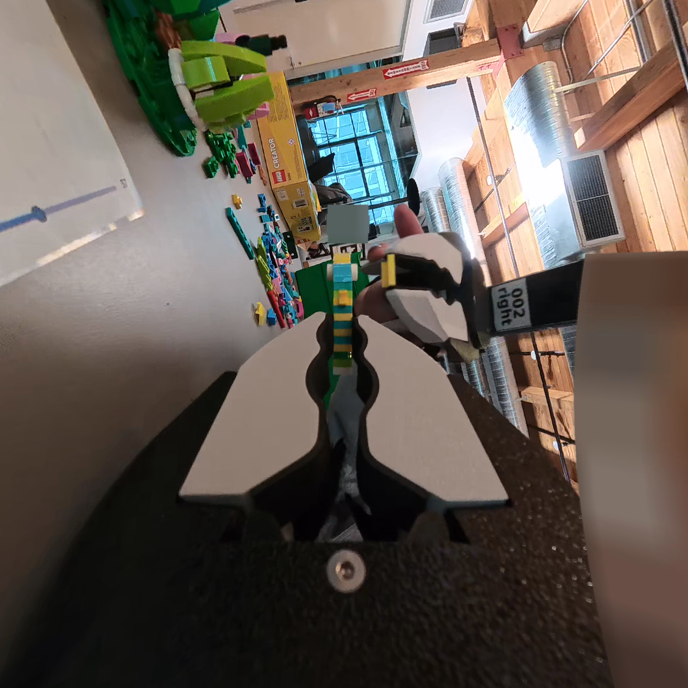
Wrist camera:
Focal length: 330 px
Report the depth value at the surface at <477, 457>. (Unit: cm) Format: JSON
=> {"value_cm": 7.1}
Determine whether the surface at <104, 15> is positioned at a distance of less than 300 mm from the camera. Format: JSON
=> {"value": true}
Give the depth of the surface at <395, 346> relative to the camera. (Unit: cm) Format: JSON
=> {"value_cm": 10.6}
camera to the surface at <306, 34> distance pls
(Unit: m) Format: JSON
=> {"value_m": 3.984}
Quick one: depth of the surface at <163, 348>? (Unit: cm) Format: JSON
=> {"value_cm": 11.1}
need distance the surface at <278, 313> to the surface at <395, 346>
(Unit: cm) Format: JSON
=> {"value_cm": 23.9}
